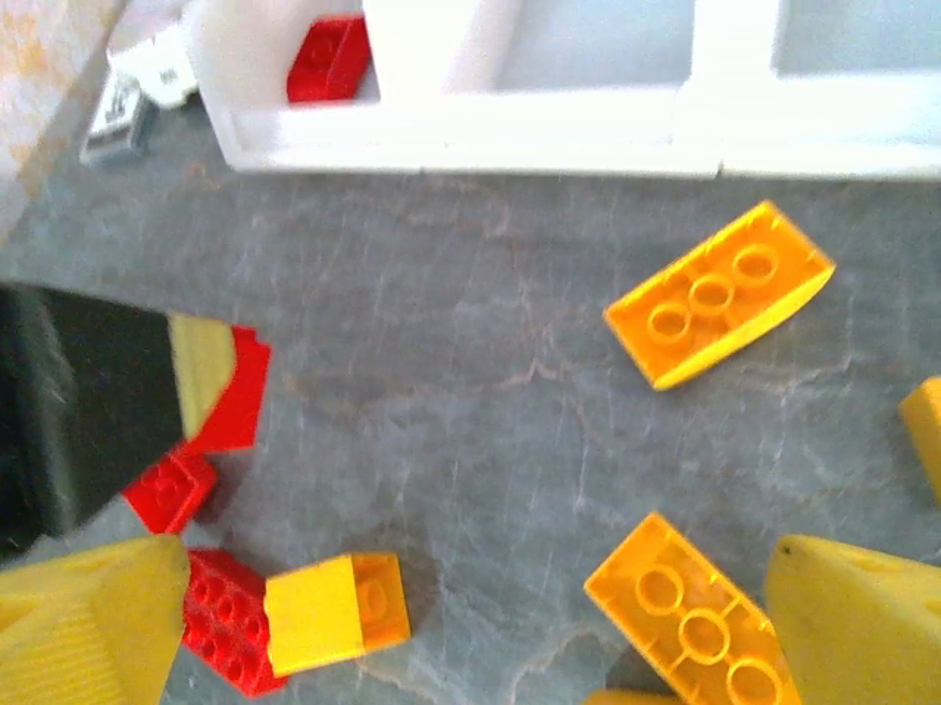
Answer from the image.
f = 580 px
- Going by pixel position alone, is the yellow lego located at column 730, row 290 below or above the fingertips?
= above
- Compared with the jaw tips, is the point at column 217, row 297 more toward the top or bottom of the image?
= top
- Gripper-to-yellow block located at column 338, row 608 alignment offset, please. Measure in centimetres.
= left 4.7, down 9.2
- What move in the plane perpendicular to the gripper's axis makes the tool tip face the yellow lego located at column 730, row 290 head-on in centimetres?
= right 8.1, up 0.9
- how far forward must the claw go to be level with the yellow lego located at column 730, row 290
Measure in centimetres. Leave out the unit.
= 10.4
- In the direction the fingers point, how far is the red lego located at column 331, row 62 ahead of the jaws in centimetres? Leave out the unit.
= 26.5
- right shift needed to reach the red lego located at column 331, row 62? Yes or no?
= no
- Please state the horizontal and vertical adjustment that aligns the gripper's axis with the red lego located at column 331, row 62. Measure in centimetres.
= left 7.6, up 7.6
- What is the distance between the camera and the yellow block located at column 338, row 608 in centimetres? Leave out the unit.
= 19.4
